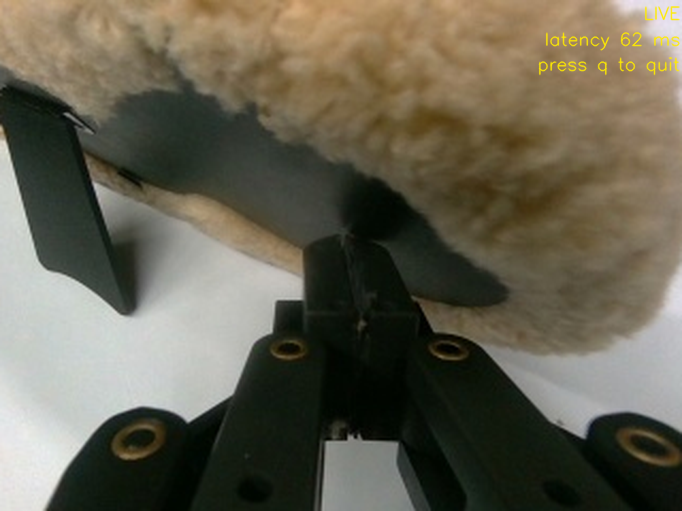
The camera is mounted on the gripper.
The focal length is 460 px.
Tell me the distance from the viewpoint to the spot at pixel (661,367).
Close to 15cm.
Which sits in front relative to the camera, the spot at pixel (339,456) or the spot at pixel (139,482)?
The spot at pixel (139,482) is closer.
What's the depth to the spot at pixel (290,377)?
The camera is 7cm from the spot at pixel (290,377).
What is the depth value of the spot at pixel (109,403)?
Estimated at 14cm.
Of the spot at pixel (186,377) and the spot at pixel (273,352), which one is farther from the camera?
the spot at pixel (186,377)
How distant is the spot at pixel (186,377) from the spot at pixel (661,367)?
15cm
